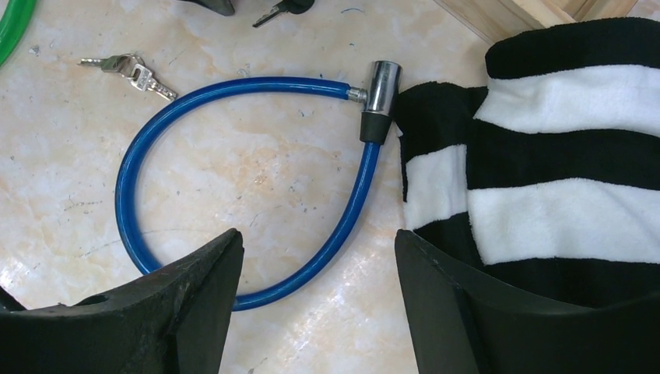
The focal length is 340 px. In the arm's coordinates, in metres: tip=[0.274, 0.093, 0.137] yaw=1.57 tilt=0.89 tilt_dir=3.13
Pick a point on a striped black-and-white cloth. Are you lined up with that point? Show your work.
Striped black-and-white cloth: pixel (560, 156)
Going straight down, the gripper lands at: (321, 218)
Gap right in the image ≈ 0.172 m
Gap up in the image ≈ 0.048 m
Image right, in the arm's axes = (cos(yaw), sin(yaw)) = (cos(1.57), sin(1.57)) = (0.001, 1.000)
Image up, in the arm's axes = (-sin(yaw), cos(yaw)) = (-1.000, 0.001)
Move = gap right × image right + gap up × image up = 0.172 × (0.001, 1.000) + 0.048 × (-1.000, 0.001) = (-0.048, 0.172) m
Target = tip + move = (0.274, 0.093) + (-0.048, 0.172) = (0.226, 0.265) m
Length of the move = √((-0.048)² + 0.172²) = 0.179 m
Lined up (within 0.02 m)? 0.179 ≥ 0.02, so no
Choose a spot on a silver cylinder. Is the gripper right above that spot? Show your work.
Silver cylinder: pixel (381, 89)
Going straight down, the gripper lands at: (321, 218)
Gap right in the image ≈ 0.044 m
Gap up in the image ≈ 0.098 m
Image right, in the arm's axes = (cos(yaw), sin(yaw)) = (cos(1.57), sin(1.57)) = (0.001, 1.000)
Image up, in the arm's axes = (-sin(yaw), cos(yaw)) = (-1.000, 0.001)
Move = gap right × image right + gap up × image up = 0.044 × (0.001, 1.000) + 0.098 × (-1.000, 0.001) = (-0.098, 0.044) m
Target = tip + move = (0.274, 0.093) + (-0.098, 0.044) = (0.176, 0.137) m
Length of the move = √((-0.098)² + 0.044²) = 0.107 m
Lined up (within 0.02 m)? 0.107 ≥ 0.02, so no
